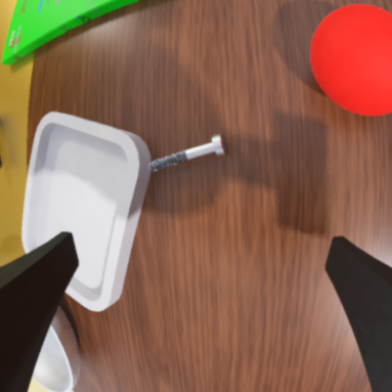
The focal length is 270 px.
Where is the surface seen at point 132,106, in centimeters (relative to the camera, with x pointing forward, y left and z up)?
(15.0, 3.8, 5.3)

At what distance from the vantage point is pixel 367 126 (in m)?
0.104

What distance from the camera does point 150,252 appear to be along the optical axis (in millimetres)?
153

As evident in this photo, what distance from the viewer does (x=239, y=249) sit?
133 millimetres

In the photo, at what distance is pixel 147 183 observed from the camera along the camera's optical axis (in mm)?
148

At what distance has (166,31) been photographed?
5.45 inches

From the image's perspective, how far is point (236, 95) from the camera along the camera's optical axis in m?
0.127

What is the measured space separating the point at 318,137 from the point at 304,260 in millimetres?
60

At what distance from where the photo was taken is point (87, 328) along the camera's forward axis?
18.4cm

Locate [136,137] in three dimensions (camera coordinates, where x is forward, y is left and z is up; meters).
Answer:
(0.145, 0.033, 0.033)

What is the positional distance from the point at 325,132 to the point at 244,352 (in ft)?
0.424

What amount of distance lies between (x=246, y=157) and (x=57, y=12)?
194mm

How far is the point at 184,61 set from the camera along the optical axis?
0.136 m

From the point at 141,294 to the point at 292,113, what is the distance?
13.7 cm

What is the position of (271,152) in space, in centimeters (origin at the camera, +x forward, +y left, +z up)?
(12.3, -3.6, 2.1)

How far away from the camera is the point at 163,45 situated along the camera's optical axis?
0.140 meters
